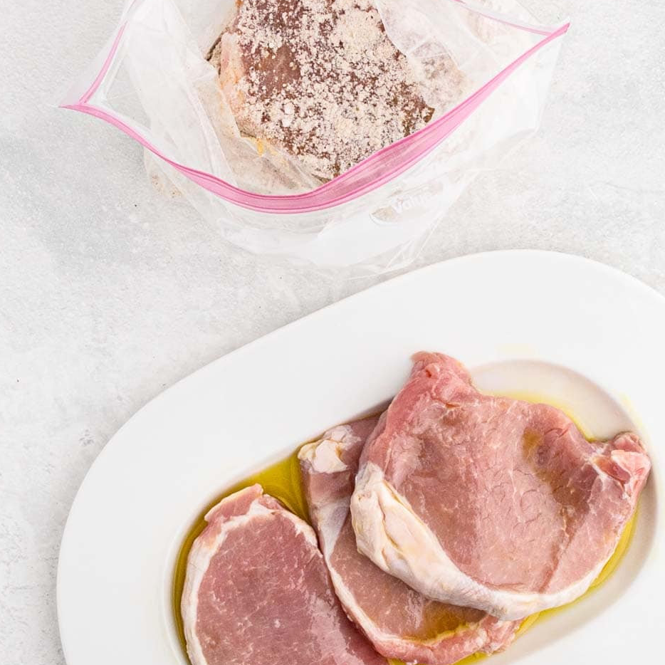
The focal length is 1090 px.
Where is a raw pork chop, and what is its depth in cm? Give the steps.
Pixel: (489, 495)
Edges: (361, 459), (620, 531)
Size in pixels = √((620 - 361)² + (531 - 459)²) = 269 px
Real size ≈ 12.9 cm
Distance from the camera = focal length · real size / size in pixels = 1090 · 12.9 / 269 = 52.3 cm
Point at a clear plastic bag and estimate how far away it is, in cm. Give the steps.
Pixel: (412, 17)
Edges: (120, 28), (539, 113)
Size in pixels = √((539 - 120)² + (113 - 28)²) = 428 px
Real size ≈ 19.1 cm
Distance from the camera = focal length · real size / size in pixels = 1090 · 19.1 / 428 = 48.6 cm
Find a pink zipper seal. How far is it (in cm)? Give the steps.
Pixel: (354, 174)
Edges: (63, 108), (566, 31)
Size in pixels = √((566 - 63)² + (108 - 31)²) = 509 px
Real size ≈ 22.2 cm
Distance from the camera = focal length · real size / size in pixels = 1090 · 22.2 / 509 = 47.5 cm
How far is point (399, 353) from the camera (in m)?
0.53
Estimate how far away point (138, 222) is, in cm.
53.7
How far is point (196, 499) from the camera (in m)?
0.53
